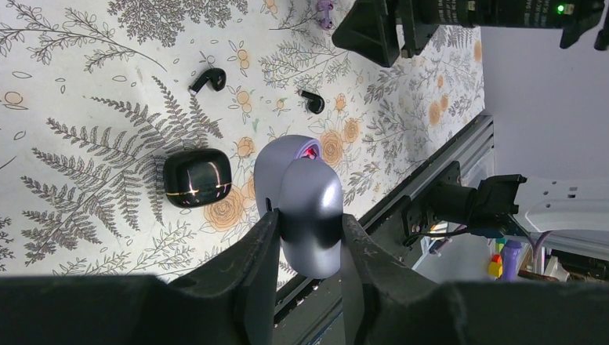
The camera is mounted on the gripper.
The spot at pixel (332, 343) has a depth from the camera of 42 centimeters.
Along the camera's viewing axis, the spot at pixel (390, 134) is 48 centimeters out.
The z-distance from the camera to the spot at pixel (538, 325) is 3 centimeters.
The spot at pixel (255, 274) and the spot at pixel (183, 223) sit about 21 centimeters from each other.
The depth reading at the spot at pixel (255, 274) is 8 centimeters.
